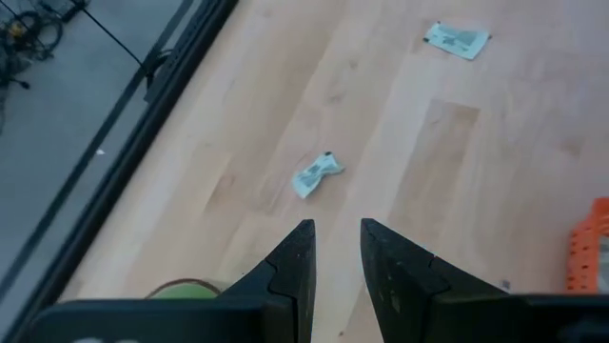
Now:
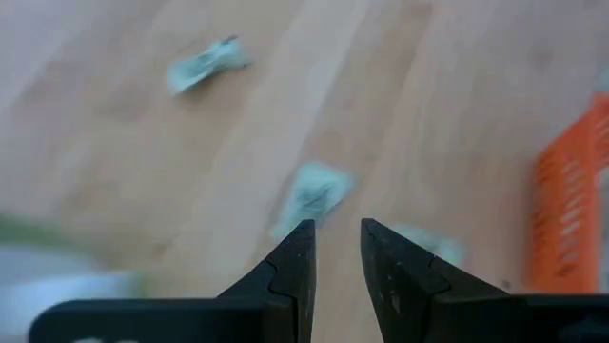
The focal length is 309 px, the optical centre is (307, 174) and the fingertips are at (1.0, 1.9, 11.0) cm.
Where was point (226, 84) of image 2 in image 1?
[331, 187]
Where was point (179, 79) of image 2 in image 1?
[300, 187]
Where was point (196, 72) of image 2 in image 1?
[310, 182]
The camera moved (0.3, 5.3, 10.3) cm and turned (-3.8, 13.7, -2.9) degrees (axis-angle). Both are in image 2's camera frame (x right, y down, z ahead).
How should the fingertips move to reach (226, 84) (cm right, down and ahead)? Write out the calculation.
In image 1: (331, 187)
Lens distortion: small
With the camera's turn undone = (331, 187) rotated by (3.8, -13.7, 2.9) degrees = (256, 166)
Disparity in y = 166 - 84 = 82 px
Pixels from centre = 166 - 174 = -8 px
Depth = (focal length * move down - pixels from centre * move ahead) / disparity = (309 * 5.3 - (-8) * 10.3) / 82 = (1637.7 - (-82.4)) / 82 = 1720.1 / 82 = 21.0 cm
Right of the camera = (x - centre x) * depth / focal length = (226 - 307) * 21.0 / 309 = -5.5 cm
Down from the camera = (y - centre y) * depth / focal length = (84 - 174) * 21.0 / 309 = -6.1 cm
From the fingertips = (right, down, depth) - fingertips = (-5.5, -6.1, 21.0) - (1.0, 1.9, 11.0) = (-6.5, -8.0, 10.0) cm
Is that point where the fingertips would close? no
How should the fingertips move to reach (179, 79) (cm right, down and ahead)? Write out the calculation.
In image 1: (300, 187)
Lens distortion: small
With the camera's turn undone = (300, 187) rotated by (3.8, -13.7, 2.9) degrees = (224, 164)
Disparity in y = 164 - 79 = 85 px
Pixels from centre = 164 - 174 = -10 px
Depth = (focal length * move down - pixels from centre * move ahead) / disparity = (309 * 5.3 - (-10) * 10.3) / 85 = (1637.7 - (-103)) / 85 = 1740.7 / 85 = 20.5 cm
Right of the camera = (x - centre x) * depth / focal length = (179 - 307) * 20.5 / 309 = -8.5 cm
Down from the camera = (y - centre y) * depth / focal length = (79 - 174) * 20.5 / 309 = -6.3 cm
From the fingertips = (right, down, depth) - fingertips = (-8.5, -6.3, 20.5) - (1.0, 1.9, 11.0) = (-9.5, -8.2, 9.5) cm
Is that point where the fingertips would close? no
